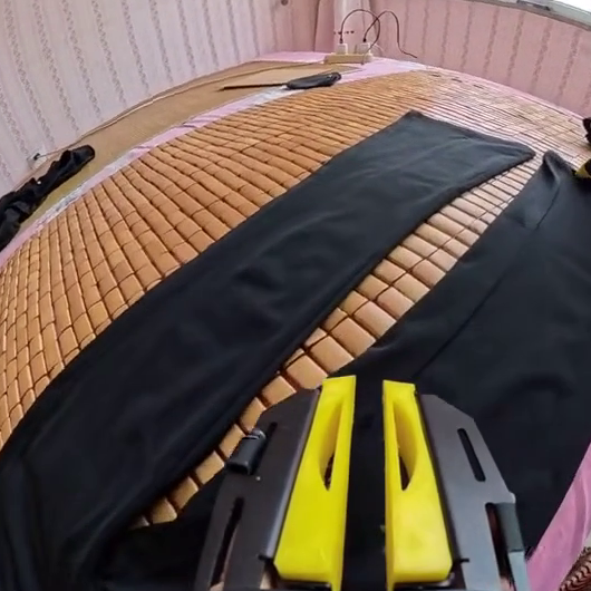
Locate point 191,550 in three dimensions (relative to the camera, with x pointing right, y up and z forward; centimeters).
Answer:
(-8.1, -16.0, 16.1)

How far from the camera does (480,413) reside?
184mm

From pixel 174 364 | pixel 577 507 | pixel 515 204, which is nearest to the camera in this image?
pixel 577 507

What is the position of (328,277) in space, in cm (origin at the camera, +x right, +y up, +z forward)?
(3.1, 1.8, 30.6)

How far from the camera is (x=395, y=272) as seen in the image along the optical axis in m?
0.297

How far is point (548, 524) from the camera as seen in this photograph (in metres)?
0.121

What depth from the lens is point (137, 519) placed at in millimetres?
184

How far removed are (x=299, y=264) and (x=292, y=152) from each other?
308 mm

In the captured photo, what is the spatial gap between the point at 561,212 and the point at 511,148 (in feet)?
0.690

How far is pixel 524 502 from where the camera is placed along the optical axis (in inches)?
5.34

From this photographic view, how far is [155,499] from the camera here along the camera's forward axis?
193 millimetres

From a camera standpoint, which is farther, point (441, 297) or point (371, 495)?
point (441, 297)

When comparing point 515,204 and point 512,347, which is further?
point 515,204

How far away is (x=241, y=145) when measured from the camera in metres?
0.613

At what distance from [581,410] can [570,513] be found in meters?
0.085

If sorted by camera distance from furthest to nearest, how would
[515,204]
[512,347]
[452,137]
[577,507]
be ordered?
1. [452,137]
2. [515,204]
3. [512,347]
4. [577,507]

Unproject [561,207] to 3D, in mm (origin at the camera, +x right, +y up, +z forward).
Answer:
(359, 152, 339)

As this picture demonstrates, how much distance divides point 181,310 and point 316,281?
140mm

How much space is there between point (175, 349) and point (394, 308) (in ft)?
0.667

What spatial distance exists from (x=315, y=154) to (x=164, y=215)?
10.07 inches

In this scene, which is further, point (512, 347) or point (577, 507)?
point (512, 347)

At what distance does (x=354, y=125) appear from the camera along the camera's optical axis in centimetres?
60.0

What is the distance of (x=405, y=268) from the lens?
29.9 cm
